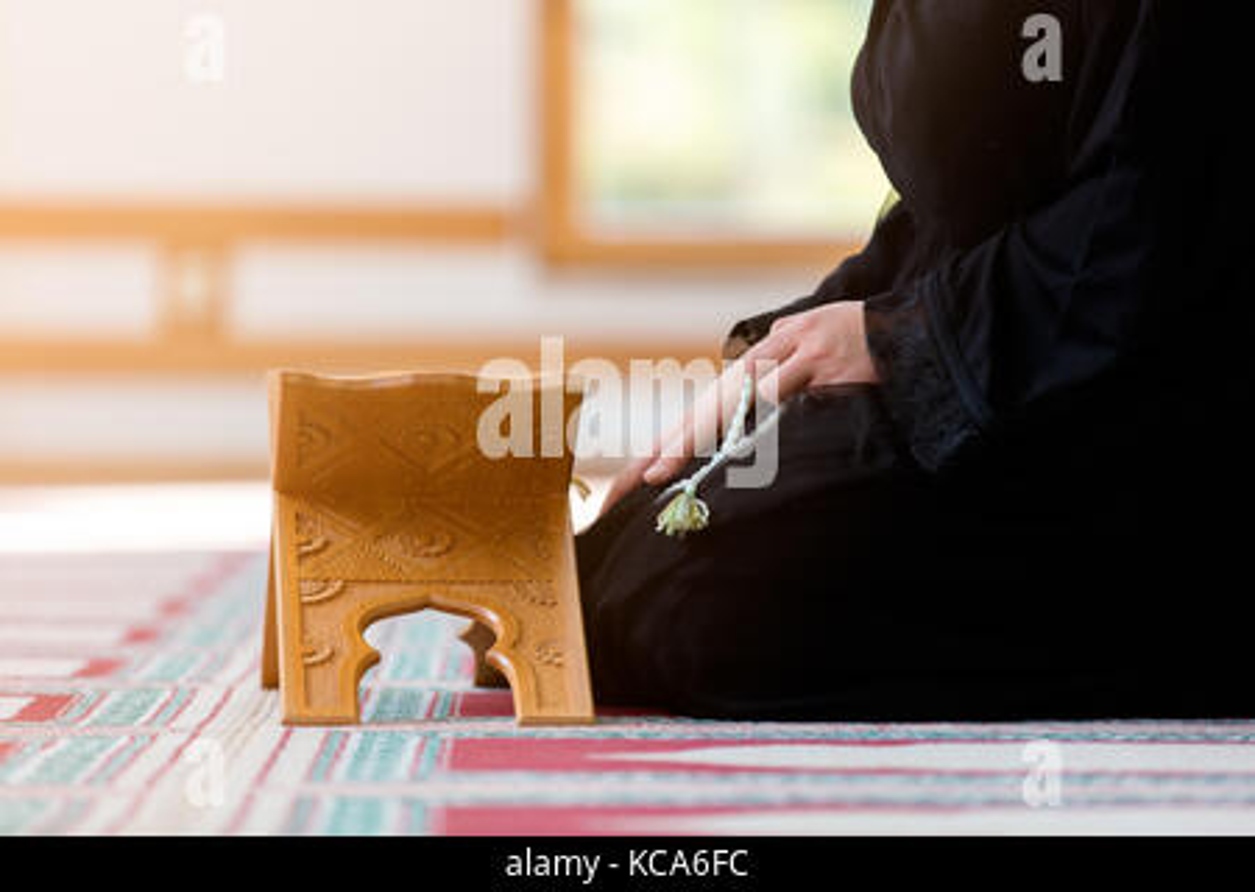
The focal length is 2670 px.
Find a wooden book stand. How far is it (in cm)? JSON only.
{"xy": [419, 536], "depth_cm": 162.6}
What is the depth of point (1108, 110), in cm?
152.1
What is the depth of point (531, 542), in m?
1.641
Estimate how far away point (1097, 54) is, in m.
1.538
